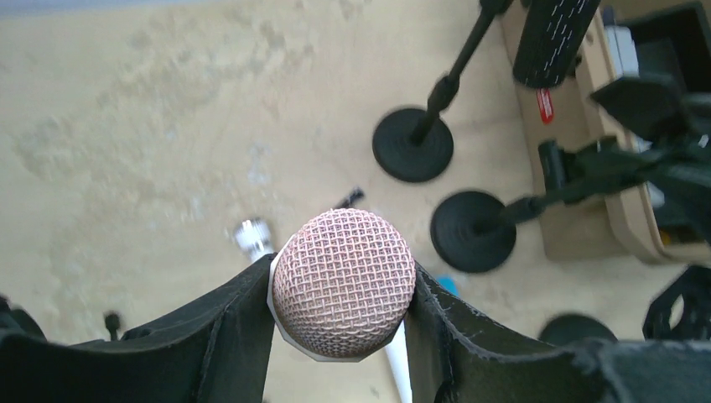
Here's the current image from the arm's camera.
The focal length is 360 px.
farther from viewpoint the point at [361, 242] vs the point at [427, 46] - The point at [427, 46].
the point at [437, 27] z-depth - 54.9 centimeters.
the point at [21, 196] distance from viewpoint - 41.6 centimeters.
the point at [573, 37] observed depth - 22.9 centimeters.
